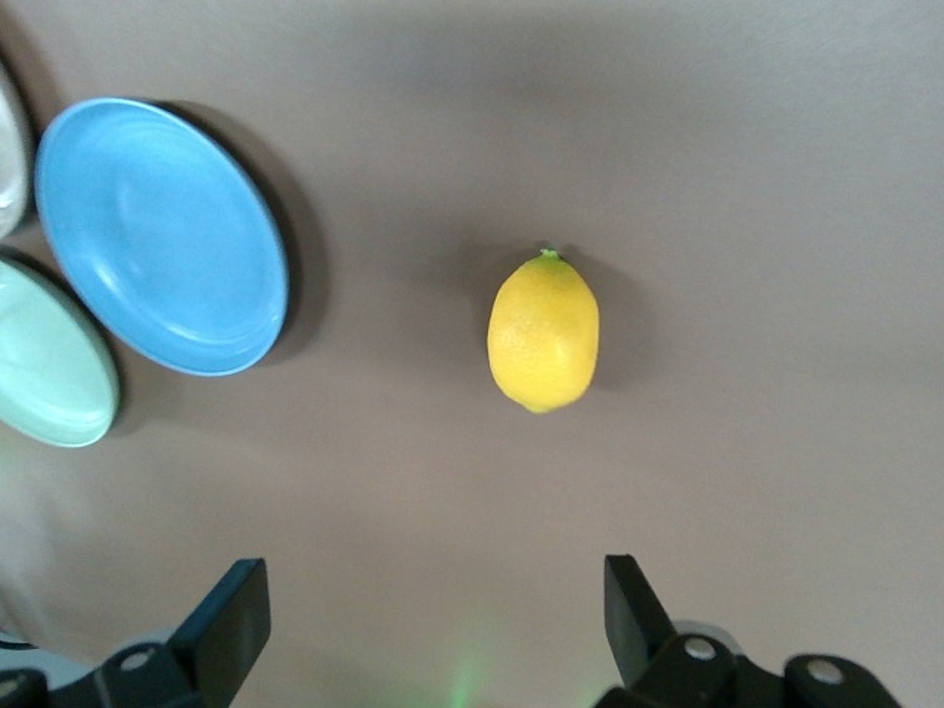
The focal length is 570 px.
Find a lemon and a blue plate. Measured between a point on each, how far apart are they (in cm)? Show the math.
Lemon: at (546, 313), depth ≈ 29.7 cm
Blue plate: at (162, 232), depth ≈ 40.8 cm
Gap across the image ≈ 27.0 cm
Depth gap = 40.8 - 29.7 = 11.1 cm
Total distance = √(gap across the image² + depth gap²) = √(27.0² + 11.1²) = 29.2 cm
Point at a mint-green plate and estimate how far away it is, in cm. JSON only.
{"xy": [56, 365], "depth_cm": 51.9}
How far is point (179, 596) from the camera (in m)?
0.68
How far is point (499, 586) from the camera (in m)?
0.49
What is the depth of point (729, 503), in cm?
38.1
